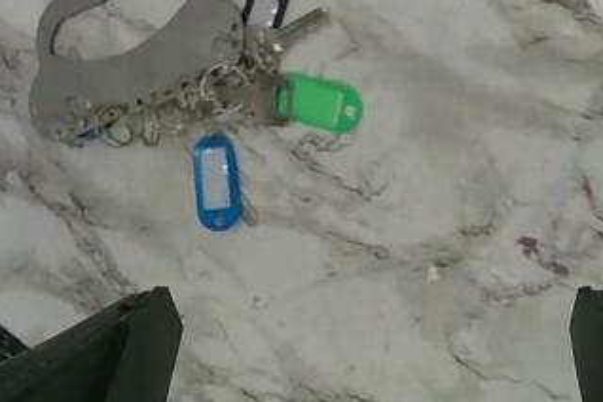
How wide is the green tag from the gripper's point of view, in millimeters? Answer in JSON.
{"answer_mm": 22}
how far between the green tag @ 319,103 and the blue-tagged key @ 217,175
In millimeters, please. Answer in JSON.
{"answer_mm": 68}
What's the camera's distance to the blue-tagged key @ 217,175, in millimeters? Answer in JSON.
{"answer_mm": 373}
